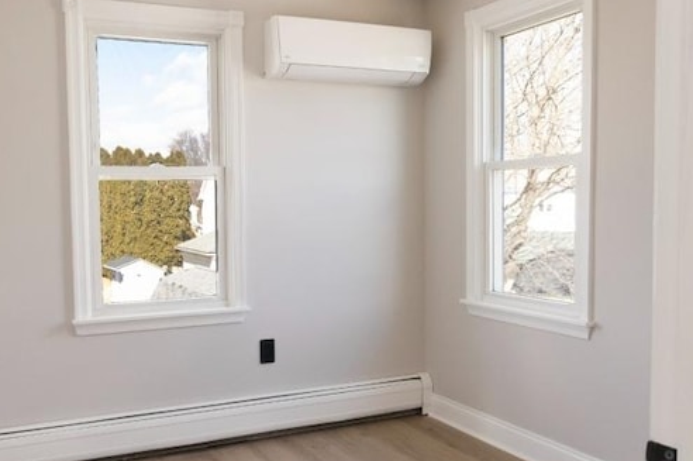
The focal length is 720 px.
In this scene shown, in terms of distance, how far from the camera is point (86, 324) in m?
3.32

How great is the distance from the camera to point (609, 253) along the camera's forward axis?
302 cm

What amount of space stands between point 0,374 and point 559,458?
2537mm

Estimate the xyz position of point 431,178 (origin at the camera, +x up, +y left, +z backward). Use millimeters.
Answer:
(289, -472, -4069)

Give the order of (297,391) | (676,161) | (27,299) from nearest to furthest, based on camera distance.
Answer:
(676,161), (27,299), (297,391)

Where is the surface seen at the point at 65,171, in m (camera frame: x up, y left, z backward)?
(0.27, 1.29, -3.28)

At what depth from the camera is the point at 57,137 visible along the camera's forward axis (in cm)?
326

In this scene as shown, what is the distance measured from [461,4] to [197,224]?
1.76 m

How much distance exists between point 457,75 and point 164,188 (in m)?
1.61

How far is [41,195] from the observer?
3234 mm

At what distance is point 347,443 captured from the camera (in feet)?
11.9

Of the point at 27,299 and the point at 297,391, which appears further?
the point at 297,391

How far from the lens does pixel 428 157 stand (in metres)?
4.08

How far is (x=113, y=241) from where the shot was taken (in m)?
3.46

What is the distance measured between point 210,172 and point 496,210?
145 cm

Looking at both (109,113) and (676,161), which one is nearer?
(676,161)

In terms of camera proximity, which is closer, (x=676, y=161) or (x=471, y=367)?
(x=676, y=161)

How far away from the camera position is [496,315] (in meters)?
3.61

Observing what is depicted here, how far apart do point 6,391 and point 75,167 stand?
1.06 m

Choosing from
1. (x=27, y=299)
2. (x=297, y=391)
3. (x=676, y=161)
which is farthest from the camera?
(x=297, y=391)

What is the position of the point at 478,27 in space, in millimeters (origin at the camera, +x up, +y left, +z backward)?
(1010, -654, -3683)

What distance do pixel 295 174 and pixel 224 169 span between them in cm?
38

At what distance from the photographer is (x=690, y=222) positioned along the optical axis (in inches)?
30.5
